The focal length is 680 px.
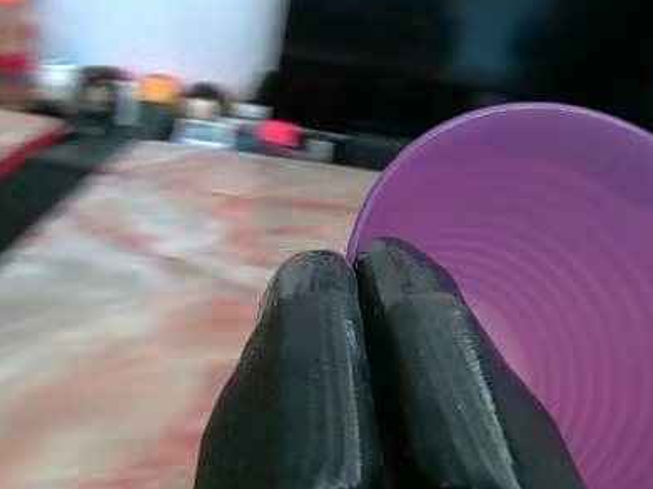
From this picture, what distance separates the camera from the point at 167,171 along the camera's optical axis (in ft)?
2.52

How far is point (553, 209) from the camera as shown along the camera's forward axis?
0.15m

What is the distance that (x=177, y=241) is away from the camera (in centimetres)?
54.9

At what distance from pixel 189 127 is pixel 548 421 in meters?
1.20

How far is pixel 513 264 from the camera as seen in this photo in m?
0.16

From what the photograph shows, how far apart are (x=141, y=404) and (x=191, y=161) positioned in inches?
19.89

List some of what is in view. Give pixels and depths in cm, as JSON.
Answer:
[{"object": "purple plastic cup", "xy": [612, 344], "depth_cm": 15.1}]

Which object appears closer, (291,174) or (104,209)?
(104,209)

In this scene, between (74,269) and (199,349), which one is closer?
(199,349)

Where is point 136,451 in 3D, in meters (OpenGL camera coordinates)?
(-0.091, -0.099, -0.320)

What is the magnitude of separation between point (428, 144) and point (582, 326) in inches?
2.38

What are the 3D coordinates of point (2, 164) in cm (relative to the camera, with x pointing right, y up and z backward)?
(-36.2, 8.9, -73.5)

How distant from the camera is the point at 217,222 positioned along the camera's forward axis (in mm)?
606

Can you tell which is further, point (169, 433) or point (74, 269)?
point (74, 269)

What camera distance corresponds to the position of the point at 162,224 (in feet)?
1.90

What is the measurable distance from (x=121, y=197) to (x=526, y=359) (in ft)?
1.75

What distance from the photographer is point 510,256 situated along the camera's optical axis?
160 millimetres

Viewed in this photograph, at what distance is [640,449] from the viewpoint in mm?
135
